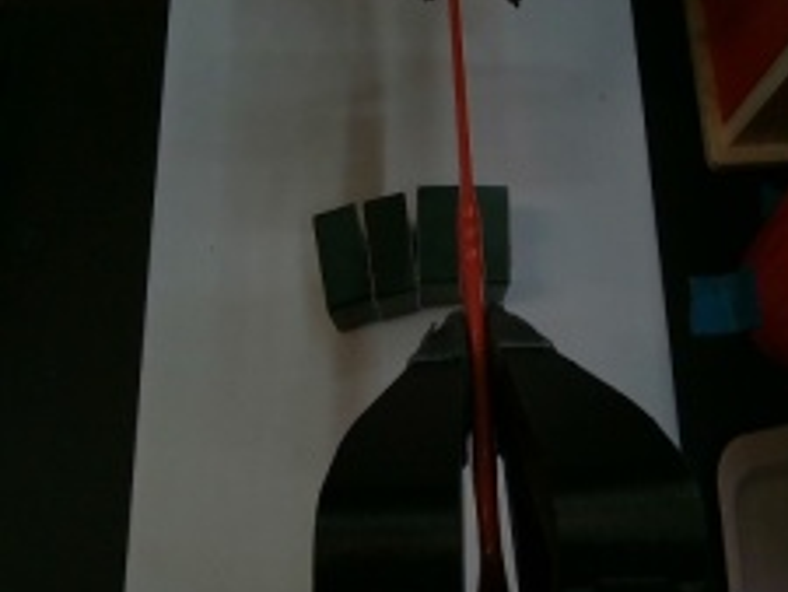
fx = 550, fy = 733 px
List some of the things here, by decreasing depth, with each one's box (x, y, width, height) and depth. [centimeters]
- dark green block: [417, 186, 94, 119], 25.7 cm
- dark green block: [364, 193, 56, 126], 25.6 cm
- dark green block: [312, 207, 66, 126], 25.5 cm

